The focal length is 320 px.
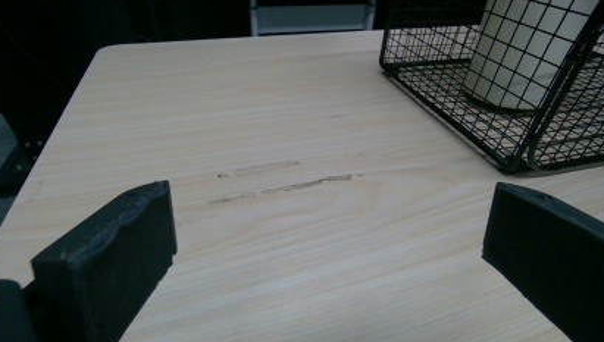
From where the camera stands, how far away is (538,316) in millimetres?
147

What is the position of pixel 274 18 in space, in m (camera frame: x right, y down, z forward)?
(-0.168, -0.926, 1.924)

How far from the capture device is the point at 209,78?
37.2 centimetres

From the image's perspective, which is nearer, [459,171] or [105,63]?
[459,171]

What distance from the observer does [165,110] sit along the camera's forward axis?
30.7cm

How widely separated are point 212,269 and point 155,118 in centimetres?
18.8

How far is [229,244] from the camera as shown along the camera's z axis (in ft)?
0.586

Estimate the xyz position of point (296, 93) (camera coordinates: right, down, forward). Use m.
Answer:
(-0.006, -0.084, 0.343)

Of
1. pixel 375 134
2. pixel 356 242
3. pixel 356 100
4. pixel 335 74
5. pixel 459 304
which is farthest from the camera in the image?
pixel 335 74

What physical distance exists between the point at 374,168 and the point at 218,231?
121 millimetres

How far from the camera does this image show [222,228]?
0.189 m

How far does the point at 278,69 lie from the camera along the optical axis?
39.6 centimetres

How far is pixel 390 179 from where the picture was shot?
226 mm

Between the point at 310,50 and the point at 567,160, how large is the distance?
1.089 feet

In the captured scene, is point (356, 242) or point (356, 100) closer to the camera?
point (356, 242)

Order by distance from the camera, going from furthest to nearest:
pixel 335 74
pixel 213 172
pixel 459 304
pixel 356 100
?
1. pixel 335 74
2. pixel 356 100
3. pixel 213 172
4. pixel 459 304

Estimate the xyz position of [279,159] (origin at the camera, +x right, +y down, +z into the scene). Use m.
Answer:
(-0.017, -0.009, 0.246)

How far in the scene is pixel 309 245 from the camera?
0.586ft

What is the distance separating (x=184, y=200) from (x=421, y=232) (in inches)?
5.86

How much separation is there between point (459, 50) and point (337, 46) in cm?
17.9

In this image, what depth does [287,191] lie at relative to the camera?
216 millimetres

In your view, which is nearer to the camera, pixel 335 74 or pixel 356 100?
pixel 356 100

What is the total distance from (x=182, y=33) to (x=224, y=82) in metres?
1.770
